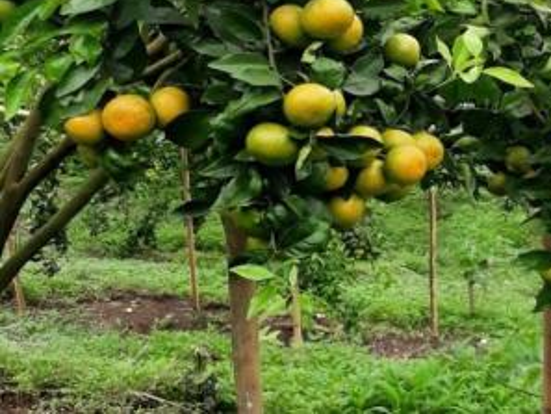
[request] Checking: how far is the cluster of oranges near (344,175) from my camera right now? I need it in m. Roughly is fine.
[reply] 2.1 m.
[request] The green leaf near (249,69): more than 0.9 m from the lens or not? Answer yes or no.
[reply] Yes.
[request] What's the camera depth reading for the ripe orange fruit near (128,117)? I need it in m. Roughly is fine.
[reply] 2.1 m.
